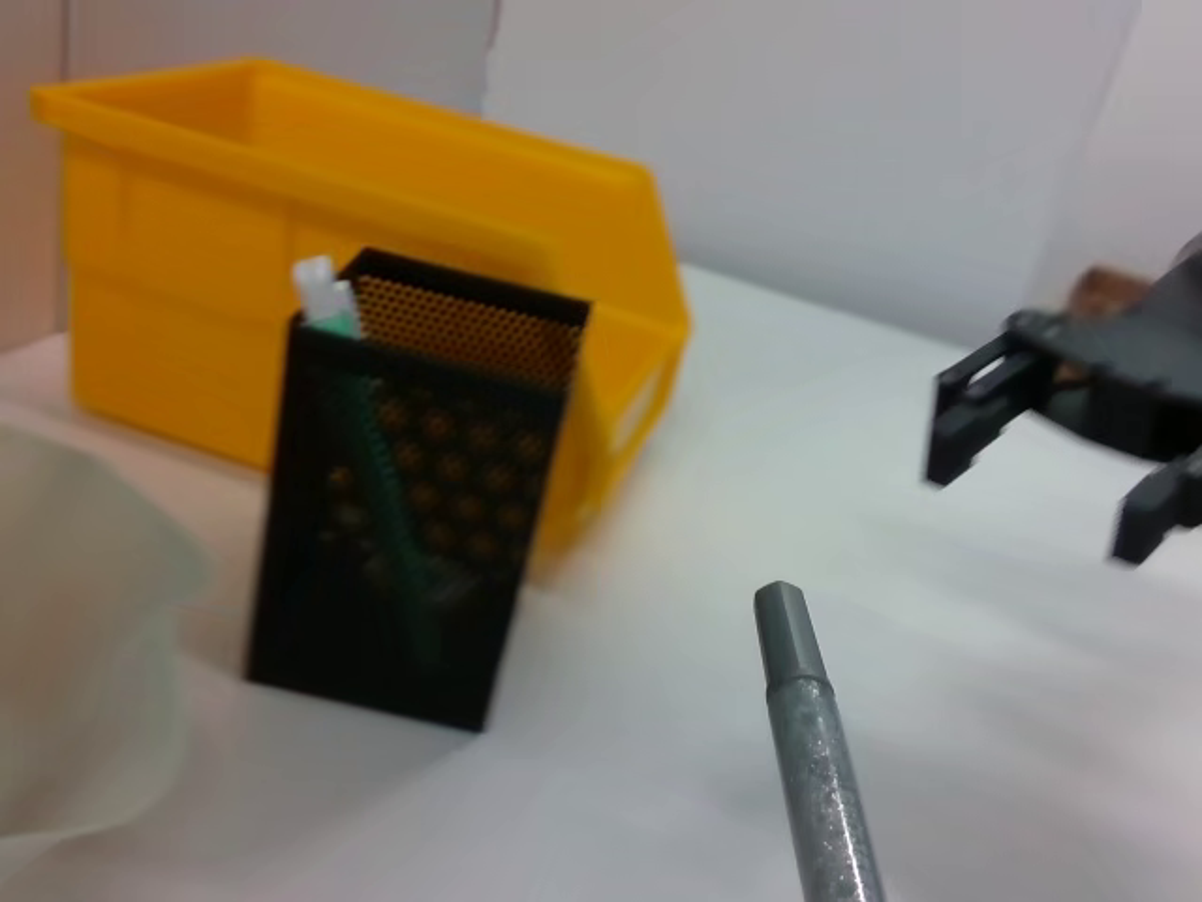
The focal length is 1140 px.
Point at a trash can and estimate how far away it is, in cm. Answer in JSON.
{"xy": [228, 247], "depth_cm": 38.7}
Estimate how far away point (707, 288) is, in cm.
75.5
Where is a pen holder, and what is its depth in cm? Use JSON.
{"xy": [416, 510], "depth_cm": 30.0}
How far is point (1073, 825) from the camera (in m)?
0.35
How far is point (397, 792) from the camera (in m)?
0.30
